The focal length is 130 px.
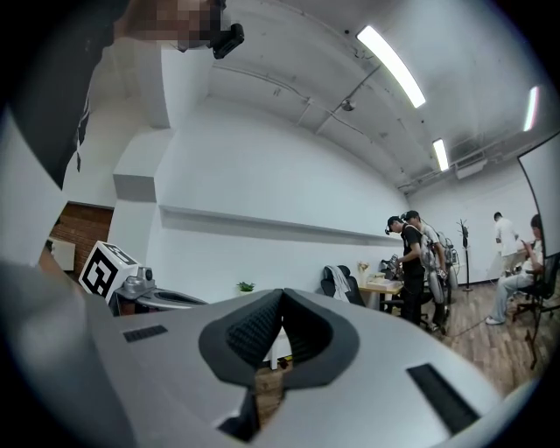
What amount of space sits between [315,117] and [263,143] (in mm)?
1011

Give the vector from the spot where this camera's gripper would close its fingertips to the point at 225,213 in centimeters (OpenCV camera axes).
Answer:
(-46.6, -13.1, 94.1)

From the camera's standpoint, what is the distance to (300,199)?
1.399 m

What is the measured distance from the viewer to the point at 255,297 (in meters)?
0.096

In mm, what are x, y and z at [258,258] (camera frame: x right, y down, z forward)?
(-223, 333, 1213)

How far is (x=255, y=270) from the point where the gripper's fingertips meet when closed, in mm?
1158

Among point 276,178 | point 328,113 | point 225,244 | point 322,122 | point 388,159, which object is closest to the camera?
point 225,244

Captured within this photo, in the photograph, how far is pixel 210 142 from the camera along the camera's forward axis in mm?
1098

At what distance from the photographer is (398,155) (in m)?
2.246

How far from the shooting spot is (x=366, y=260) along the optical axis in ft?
6.174

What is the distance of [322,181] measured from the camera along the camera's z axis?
1.635 metres

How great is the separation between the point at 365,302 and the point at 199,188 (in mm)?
2627

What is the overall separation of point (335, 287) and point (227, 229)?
1246 mm

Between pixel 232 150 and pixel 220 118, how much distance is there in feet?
1.699

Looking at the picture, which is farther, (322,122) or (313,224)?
(322,122)

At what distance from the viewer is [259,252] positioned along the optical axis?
1231mm

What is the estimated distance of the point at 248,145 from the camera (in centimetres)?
128.3

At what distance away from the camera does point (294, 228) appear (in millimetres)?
1459

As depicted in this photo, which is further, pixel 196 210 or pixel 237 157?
pixel 237 157

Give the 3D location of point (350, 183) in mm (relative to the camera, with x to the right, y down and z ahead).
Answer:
(1094, -643, 1934)

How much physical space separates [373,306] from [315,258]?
1.546 m

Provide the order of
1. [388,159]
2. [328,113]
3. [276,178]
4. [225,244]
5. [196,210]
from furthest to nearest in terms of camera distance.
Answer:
[388,159]
[328,113]
[276,178]
[225,244]
[196,210]

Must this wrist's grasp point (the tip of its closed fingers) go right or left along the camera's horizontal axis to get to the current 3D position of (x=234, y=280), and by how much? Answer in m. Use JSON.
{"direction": "left", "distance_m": 0.416}

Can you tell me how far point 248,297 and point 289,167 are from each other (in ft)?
5.006

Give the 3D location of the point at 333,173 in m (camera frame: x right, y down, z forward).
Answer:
(0.755, -0.727, 1.794)

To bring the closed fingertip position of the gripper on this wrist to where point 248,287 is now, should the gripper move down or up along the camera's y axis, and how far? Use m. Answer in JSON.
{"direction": "down", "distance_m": 0.492}

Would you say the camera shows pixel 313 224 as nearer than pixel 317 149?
Yes
